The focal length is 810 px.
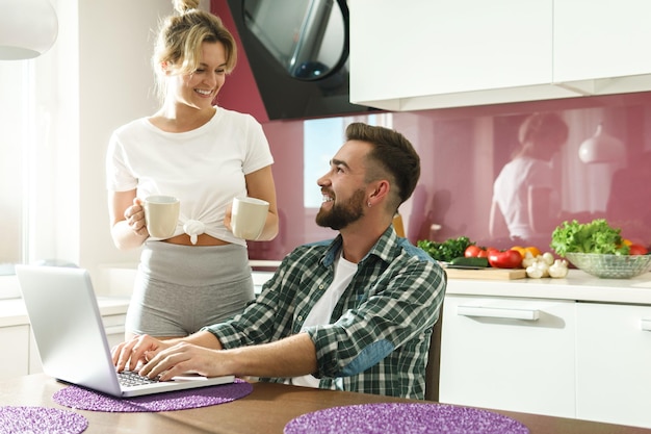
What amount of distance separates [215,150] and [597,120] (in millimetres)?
1723

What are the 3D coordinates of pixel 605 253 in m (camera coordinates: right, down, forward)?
(0.97, 0.13, 2.82)

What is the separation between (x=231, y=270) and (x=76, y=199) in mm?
1884

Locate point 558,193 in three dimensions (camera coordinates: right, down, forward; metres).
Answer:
(0.94, -0.10, 3.28)

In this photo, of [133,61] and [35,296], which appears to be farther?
[133,61]

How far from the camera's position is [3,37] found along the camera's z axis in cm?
155

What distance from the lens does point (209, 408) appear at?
48.8 inches

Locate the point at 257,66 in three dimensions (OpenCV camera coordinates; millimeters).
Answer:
(-317, -701, 3787)

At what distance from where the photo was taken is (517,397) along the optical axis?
2686 mm

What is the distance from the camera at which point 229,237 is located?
2.11 m

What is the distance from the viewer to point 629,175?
3123 millimetres

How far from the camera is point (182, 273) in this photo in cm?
206

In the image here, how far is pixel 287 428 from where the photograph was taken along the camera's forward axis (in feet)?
3.62

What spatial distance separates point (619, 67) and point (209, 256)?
157cm

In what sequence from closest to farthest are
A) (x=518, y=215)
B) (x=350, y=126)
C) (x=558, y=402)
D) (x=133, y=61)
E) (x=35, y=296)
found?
(x=35, y=296), (x=350, y=126), (x=558, y=402), (x=518, y=215), (x=133, y=61)

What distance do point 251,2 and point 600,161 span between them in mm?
1653

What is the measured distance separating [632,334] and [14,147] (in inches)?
108

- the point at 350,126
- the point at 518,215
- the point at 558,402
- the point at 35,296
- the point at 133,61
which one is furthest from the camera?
the point at 133,61

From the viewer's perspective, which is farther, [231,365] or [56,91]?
[56,91]

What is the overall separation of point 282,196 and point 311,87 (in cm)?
64

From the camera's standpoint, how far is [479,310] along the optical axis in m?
2.71

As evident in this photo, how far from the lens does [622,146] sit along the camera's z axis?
10.3 ft

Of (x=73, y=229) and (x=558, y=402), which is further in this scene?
(x=73, y=229)
